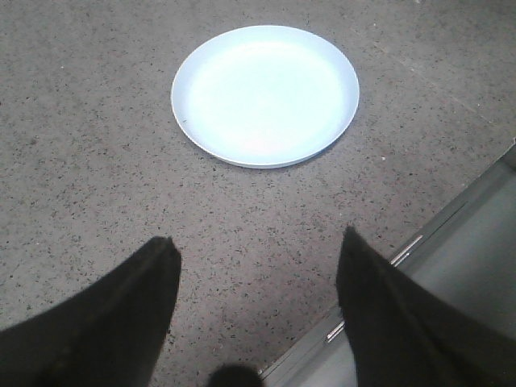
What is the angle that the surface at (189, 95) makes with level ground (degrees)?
Around 25 degrees.
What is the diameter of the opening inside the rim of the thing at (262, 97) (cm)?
Around 17.3 cm.
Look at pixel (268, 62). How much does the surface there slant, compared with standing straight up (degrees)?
Around 90 degrees.
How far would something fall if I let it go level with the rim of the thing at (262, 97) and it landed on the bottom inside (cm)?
Around 1.5 cm.
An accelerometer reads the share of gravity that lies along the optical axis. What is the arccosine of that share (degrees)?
Around 30 degrees.
